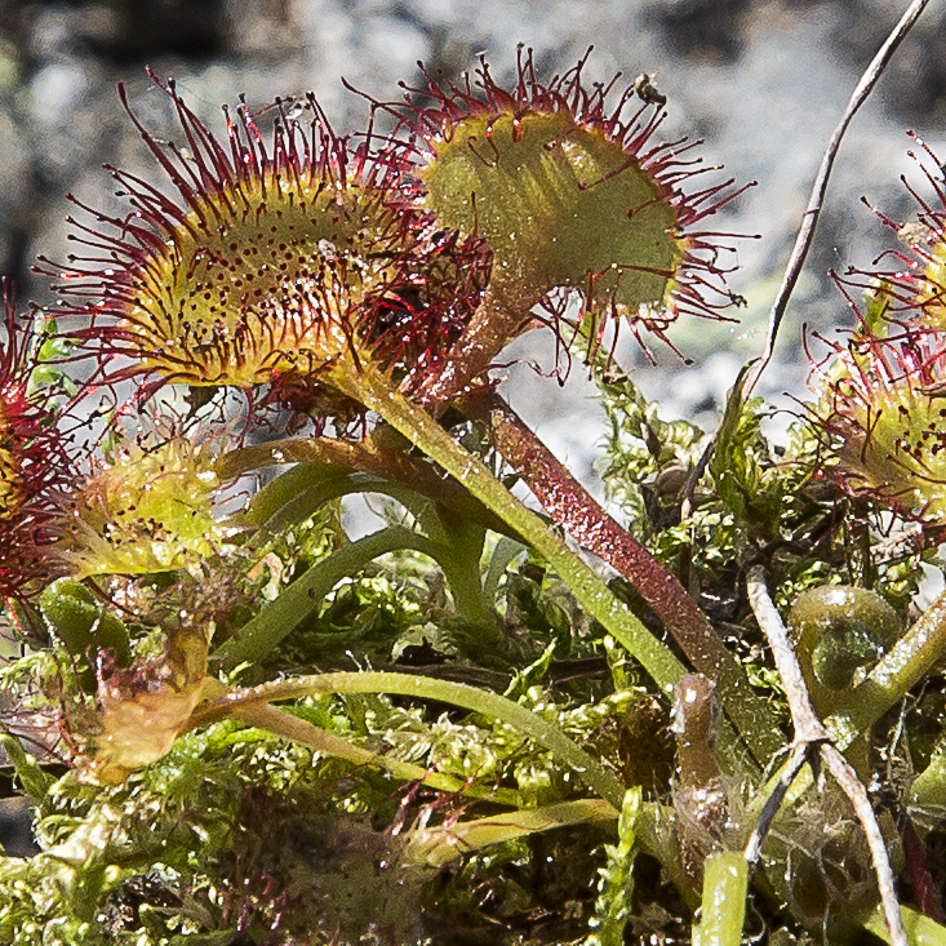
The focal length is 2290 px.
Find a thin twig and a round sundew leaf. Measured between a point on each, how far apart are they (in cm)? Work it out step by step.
Thin twig: pixel (852, 793), depth ≈ 7.1 cm
Round sundew leaf: pixel (265, 278), depth ≈ 8.0 cm
Gap across the image ≈ 2.7 cm
Depth gap = 8.0 − 7.1 = 0.9 cm
Distance = √(gap across the image² + depth gap²) = √(2.7² + 0.9²) = 2.8 cm
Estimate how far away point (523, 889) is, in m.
0.080
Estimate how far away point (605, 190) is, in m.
0.081
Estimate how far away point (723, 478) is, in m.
0.091
